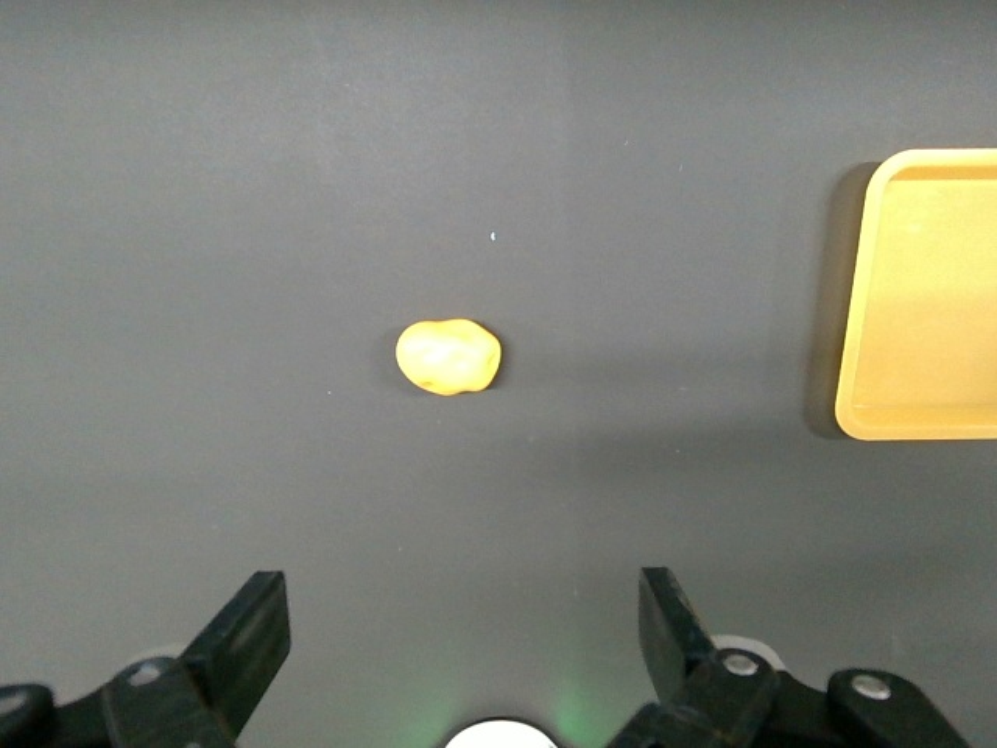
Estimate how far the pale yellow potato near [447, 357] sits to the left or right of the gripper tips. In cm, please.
left by 4
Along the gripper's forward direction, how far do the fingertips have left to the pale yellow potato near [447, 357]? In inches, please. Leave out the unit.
14
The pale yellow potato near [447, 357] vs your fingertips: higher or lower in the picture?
higher
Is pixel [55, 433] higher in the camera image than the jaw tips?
yes
